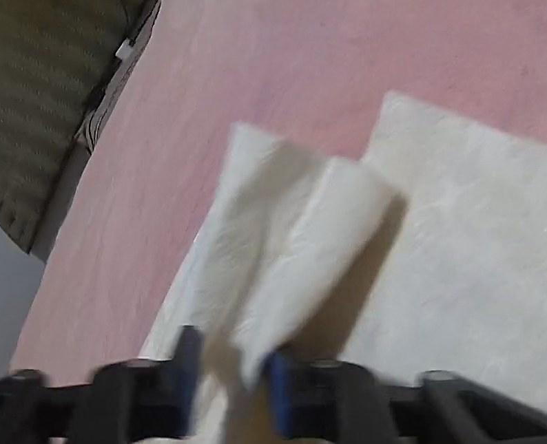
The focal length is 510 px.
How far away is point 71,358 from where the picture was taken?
0.430 meters

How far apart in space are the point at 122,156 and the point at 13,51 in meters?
0.936

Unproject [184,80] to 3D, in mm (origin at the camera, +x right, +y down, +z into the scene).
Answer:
(-79, -127, 443)

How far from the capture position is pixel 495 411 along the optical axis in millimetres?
78

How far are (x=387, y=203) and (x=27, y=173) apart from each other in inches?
53.87

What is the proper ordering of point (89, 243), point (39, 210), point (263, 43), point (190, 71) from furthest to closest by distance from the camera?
point (39, 210), point (89, 243), point (190, 71), point (263, 43)

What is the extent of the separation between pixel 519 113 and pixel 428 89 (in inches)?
1.73

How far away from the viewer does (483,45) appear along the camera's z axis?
0.156m

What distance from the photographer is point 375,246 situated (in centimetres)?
15.0

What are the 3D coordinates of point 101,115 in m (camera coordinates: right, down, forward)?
(-0.383, -0.240, 1.092)

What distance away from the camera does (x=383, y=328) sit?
0.151 metres

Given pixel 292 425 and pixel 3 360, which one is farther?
pixel 3 360

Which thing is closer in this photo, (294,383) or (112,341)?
(294,383)

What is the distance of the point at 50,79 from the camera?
126.1cm

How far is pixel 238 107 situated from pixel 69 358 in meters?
0.285

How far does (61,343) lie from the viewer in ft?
1.567

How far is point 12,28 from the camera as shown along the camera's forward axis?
3.871 ft

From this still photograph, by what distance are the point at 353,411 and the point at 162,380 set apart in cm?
3.9

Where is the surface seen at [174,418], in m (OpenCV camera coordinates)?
(-0.018, 0.037, 0.091)

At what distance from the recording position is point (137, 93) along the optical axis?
0.592 m

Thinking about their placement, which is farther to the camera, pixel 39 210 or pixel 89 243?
pixel 39 210

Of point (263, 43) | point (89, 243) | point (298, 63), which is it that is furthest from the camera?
point (89, 243)

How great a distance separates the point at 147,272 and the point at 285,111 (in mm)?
154
